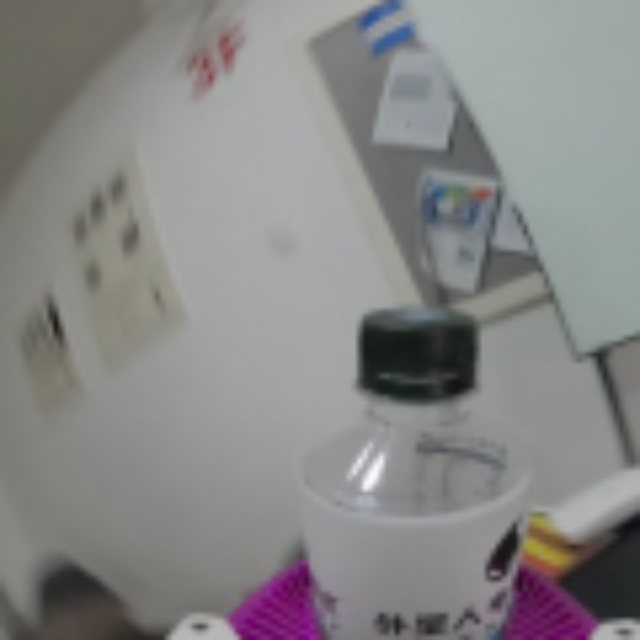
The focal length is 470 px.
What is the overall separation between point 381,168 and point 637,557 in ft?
3.70

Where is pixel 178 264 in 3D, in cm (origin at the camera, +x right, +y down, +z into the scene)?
(-50.4, -20.4, 159.2)

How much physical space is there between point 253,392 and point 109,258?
0.84 m

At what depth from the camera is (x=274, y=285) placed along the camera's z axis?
56.60 inches

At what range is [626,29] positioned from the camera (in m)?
0.62

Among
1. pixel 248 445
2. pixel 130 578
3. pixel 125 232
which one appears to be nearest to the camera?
pixel 248 445

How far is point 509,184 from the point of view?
2.428 ft

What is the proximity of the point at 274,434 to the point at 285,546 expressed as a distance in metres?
0.44

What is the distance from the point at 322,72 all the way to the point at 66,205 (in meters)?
1.32

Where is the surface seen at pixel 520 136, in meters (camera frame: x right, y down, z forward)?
(0.335, -0.339, 0.730)

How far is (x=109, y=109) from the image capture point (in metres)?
1.70

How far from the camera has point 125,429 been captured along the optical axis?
184.8cm

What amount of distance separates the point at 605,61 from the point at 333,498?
918mm

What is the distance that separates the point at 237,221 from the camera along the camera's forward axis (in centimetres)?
147.1

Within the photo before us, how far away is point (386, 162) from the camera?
1225 mm

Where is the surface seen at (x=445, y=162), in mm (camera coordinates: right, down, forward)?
(312, -424, 1156)

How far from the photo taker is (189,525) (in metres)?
1.77

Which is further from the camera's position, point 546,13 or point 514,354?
point 514,354

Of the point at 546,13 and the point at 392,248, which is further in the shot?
the point at 392,248

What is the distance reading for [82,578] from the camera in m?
1.51

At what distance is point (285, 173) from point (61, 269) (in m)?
1.24

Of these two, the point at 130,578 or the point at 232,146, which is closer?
the point at 232,146

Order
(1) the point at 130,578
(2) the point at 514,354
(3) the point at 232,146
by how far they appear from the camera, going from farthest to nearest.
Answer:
1. (1) the point at 130,578
2. (3) the point at 232,146
3. (2) the point at 514,354
